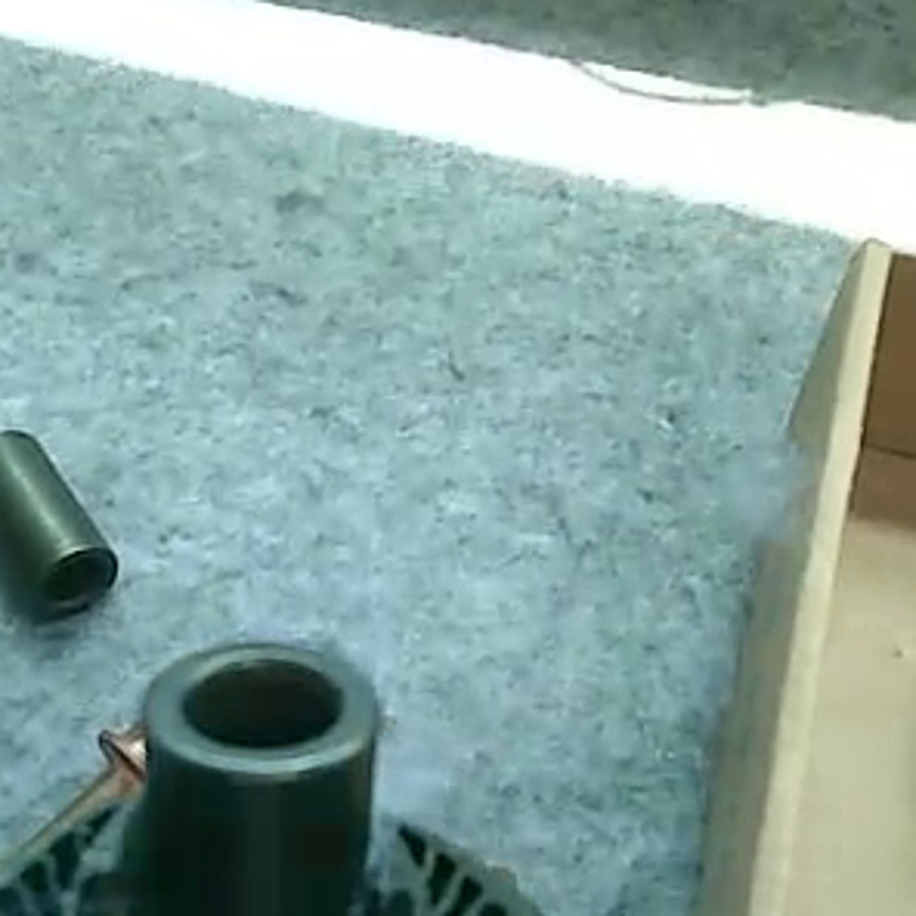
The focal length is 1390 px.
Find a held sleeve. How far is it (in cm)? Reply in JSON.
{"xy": [255, 762], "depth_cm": 10.5}
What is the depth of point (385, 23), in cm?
36.7
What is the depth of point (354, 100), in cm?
34.9
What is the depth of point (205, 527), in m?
0.272
